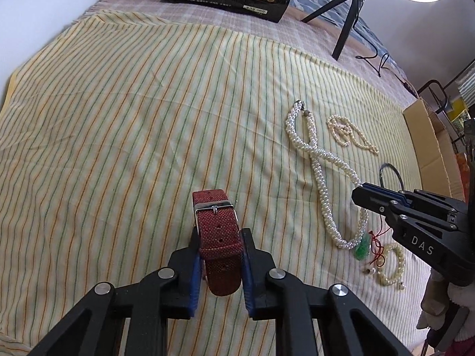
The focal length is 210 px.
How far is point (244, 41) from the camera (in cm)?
24.4
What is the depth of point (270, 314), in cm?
6.4
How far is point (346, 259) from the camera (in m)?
0.169
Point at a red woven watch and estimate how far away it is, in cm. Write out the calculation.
Position in the image: (215, 219)
Endpoints: (199, 245), (242, 239)
Apparent span = sqrt((242 - 199)^2 + (245 - 239)^2) = 43 px
Actual span ≈ 2.0 cm
Distance from the camera = focal length * actual span / apparent span = 210 * 2.0 / 43 = 9.8 cm
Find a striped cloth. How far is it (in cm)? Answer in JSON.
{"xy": [117, 119], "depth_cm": 16.3}
